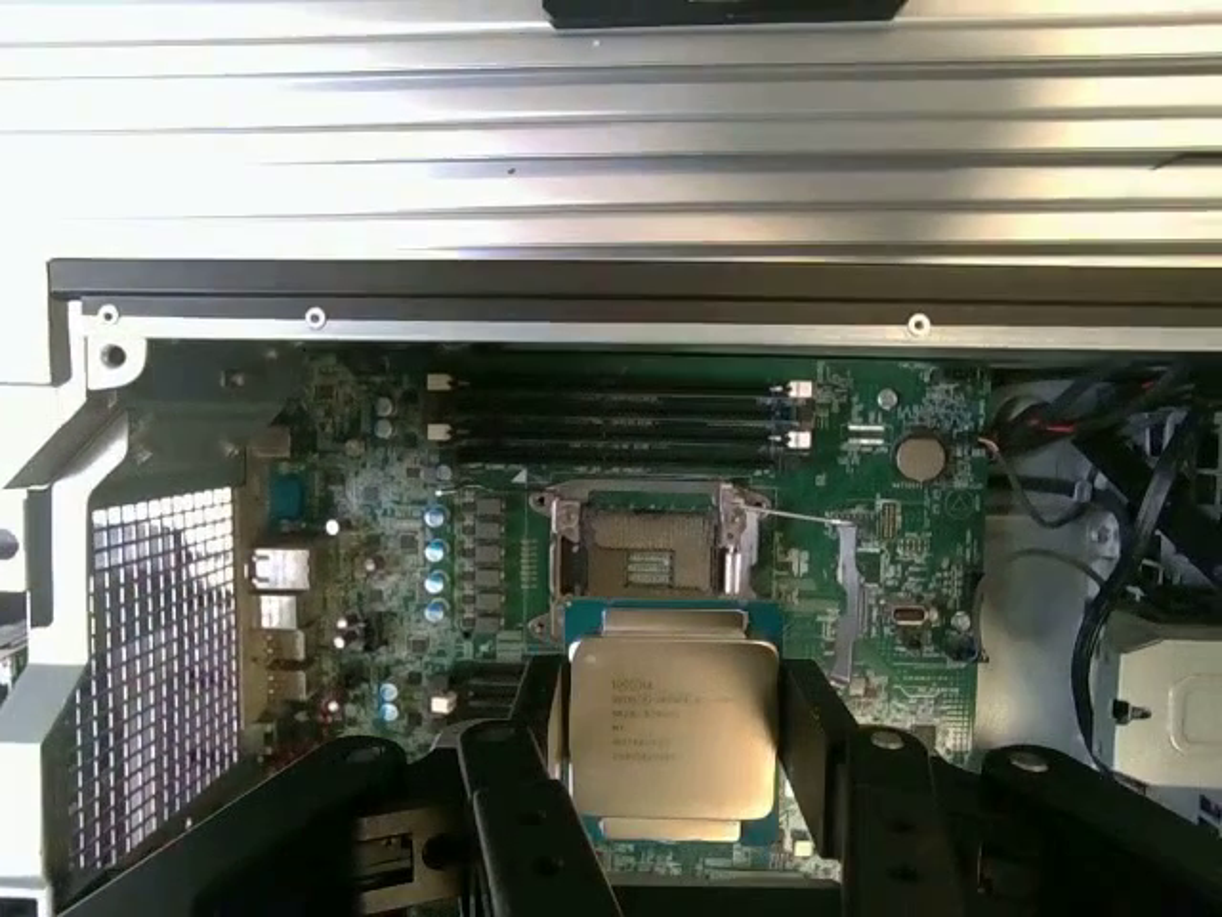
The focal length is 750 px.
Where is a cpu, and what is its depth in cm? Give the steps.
Pixel: (674, 725)
Endpoints: (662, 839), (666, 609)
Span in pixels = sqrt((666 - 662)^2 + (839 - 609)^2) = 230 px
Real span ≈ 4.1 cm
Distance = focal length * real span / span in pixels = 750 * 4.1 / 230 = 13.4 cm
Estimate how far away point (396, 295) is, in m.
0.175
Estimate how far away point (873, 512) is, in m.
0.324
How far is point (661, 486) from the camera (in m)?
0.325
